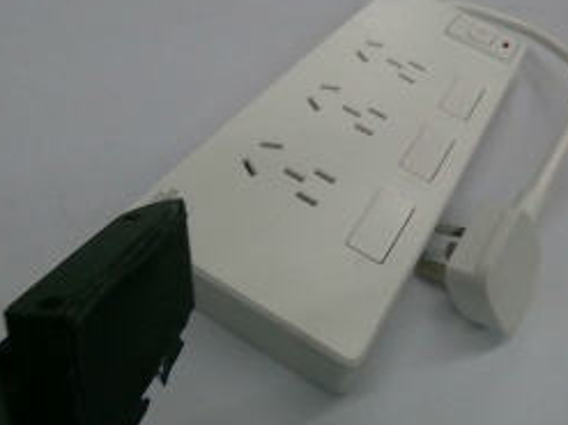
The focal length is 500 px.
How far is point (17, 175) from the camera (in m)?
0.181
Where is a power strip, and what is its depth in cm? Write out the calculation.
Pixel: (316, 184)
Endpoints: (238, 115), (435, 220)
Size in pixels = sqrt((435 - 238)^2 + (220 - 115)^2) = 223 px
Real size: about 8.4 cm
Distance from the camera = focal length * real size / size in pixels = 500 * 8.4 / 223 = 18.8 cm
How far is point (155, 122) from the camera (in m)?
0.212
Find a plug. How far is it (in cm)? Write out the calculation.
Pixel: (486, 260)
Endpoints: (458, 312), (511, 207)
Size in pixels = sqrt((511 - 458)^2 + (312 - 207)^2) = 118 px
Real size: about 4.0 cm
Distance from the camera = focal length * real size / size in pixels = 500 * 4.0 / 118 = 16.9 cm
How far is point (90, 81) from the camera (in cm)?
21.9
